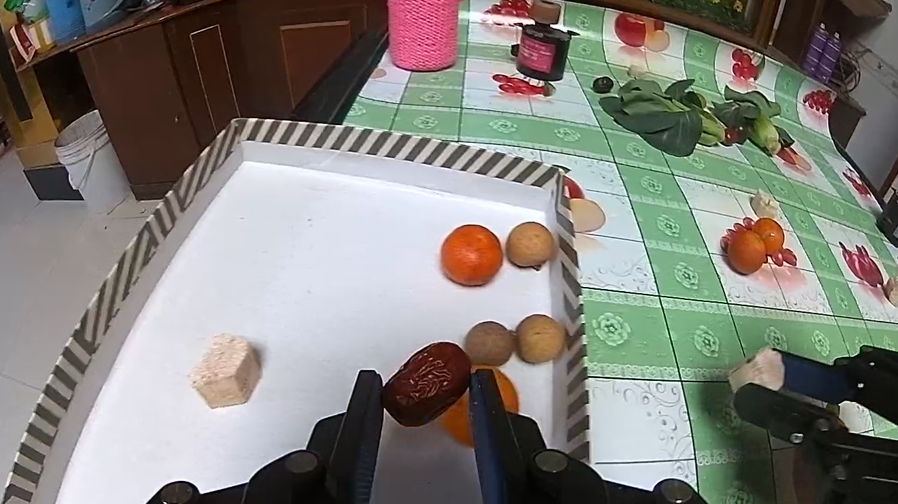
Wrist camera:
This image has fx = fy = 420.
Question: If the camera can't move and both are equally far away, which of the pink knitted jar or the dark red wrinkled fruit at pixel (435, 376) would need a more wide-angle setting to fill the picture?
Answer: the pink knitted jar

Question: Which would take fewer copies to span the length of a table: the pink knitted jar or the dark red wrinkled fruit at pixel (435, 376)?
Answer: the pink knitted jar

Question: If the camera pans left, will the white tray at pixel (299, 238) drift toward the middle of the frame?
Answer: yes

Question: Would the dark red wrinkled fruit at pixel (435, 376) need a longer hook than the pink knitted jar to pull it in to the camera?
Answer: no

